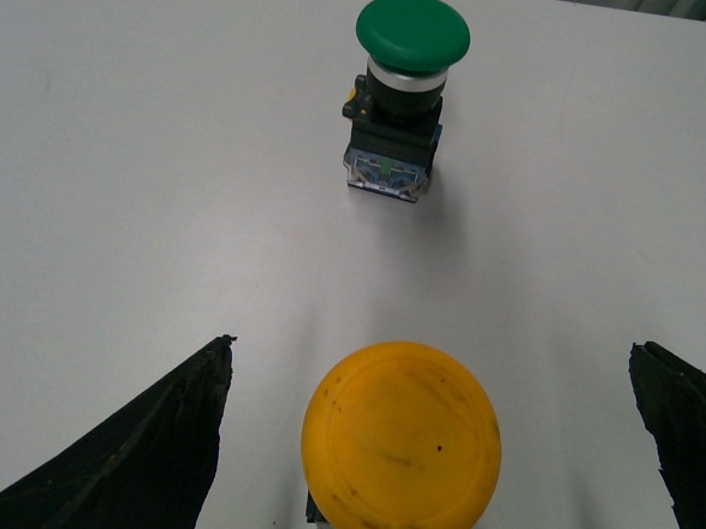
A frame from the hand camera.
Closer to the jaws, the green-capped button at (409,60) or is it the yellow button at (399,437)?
the yellow button
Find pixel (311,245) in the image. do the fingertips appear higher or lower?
lower
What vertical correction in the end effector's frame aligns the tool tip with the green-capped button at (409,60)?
up: 4.5 cm
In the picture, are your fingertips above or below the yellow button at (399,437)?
above
